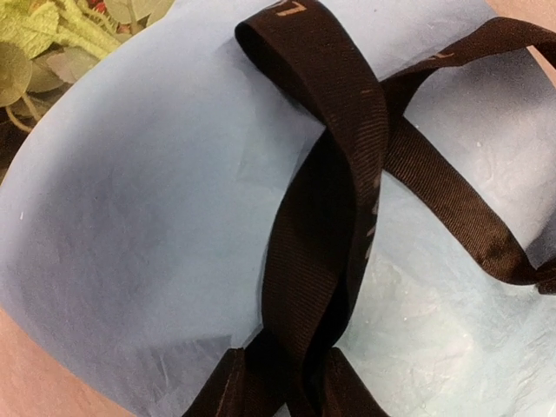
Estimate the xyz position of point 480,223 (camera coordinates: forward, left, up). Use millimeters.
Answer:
(111, -86, -6)

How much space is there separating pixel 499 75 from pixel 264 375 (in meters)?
0.174

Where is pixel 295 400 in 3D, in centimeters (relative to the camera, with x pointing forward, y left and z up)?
(9.9, -0.6, -7.1)

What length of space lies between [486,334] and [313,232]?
93 millimetres

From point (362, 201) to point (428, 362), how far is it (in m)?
0.075

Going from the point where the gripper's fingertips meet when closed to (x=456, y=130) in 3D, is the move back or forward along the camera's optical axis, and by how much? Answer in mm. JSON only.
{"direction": "forward", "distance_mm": 22}

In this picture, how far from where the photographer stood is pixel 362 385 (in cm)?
6.8

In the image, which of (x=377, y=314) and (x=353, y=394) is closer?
(x=353, y=394)

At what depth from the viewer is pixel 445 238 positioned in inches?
4.38

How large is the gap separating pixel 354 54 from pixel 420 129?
0.145 ft

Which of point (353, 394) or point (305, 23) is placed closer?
point (353, 394)

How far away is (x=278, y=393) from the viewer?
0.335ft

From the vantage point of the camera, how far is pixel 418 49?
12.3 centimetres

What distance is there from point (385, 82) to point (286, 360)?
117 millimetres

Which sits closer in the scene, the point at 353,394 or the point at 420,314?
the point at 353,394

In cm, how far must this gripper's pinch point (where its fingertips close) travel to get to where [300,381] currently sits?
1.3

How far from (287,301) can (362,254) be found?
30 millimetres

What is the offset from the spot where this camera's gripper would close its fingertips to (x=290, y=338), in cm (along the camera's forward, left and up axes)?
(0.7, -0.3, 0.5)

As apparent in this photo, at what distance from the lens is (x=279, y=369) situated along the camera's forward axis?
103mm

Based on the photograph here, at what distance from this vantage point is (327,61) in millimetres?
97

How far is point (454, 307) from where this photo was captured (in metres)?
0.107

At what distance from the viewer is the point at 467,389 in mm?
104

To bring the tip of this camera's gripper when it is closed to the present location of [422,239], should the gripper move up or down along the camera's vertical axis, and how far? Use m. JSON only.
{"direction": "up", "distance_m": 0.039}

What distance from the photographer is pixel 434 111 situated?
0.387 feet

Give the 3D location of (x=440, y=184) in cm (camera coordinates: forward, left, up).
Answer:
(11.3, -6.6, 1.0)
